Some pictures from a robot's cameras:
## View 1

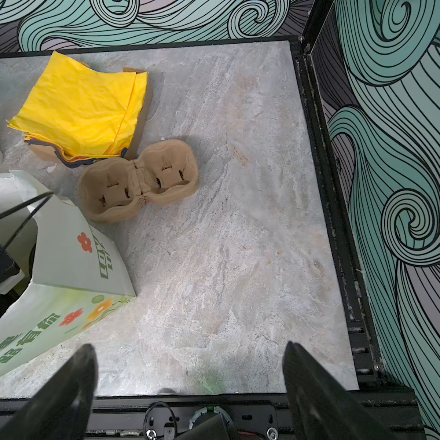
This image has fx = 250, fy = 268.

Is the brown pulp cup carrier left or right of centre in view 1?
left
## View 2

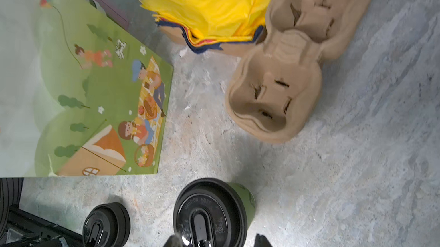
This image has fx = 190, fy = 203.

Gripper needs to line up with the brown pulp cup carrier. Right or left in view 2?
right
